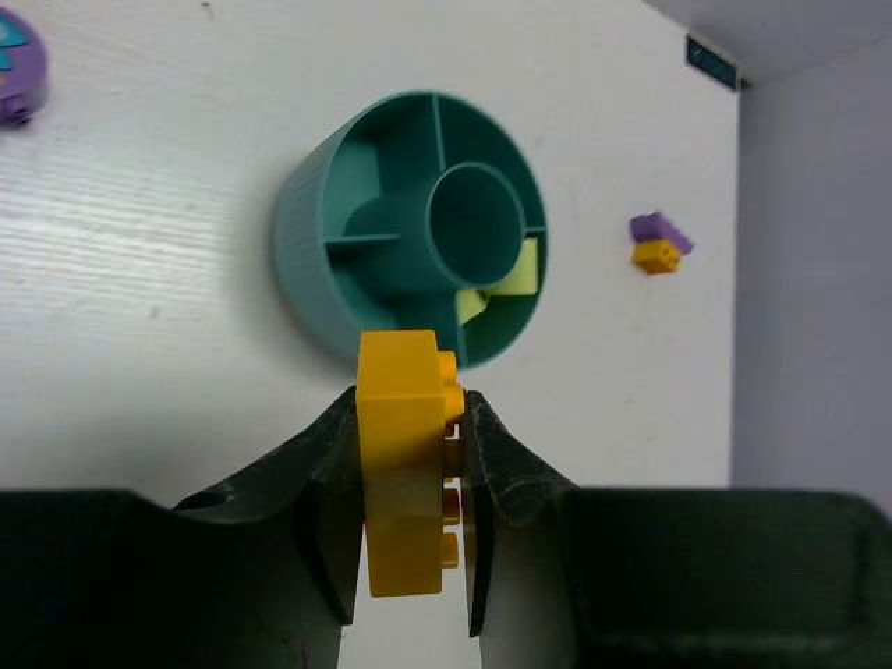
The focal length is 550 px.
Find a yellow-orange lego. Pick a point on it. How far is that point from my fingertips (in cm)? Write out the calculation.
Where the fingertips would meet: pixel (415, 401), depth ≈ 14.9 cm
Yellow-orange lego: pixel (410, 396), depth ≈ 12.4 cm
Ahead = object depth - fingertip depth = 12.4 - 14.9 = -2.5 cm
Right of the fingertips ≈ 0.0 cm
Down from the fingertips ≈ -0.4 cm
Total distance = √(ahead² + right² + down²) = √((-2.5)² + 0.0² + (-0.4)²) = 2.5 cm
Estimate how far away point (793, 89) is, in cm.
65.5
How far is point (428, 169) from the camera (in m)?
0.30
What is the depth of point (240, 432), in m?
0.32
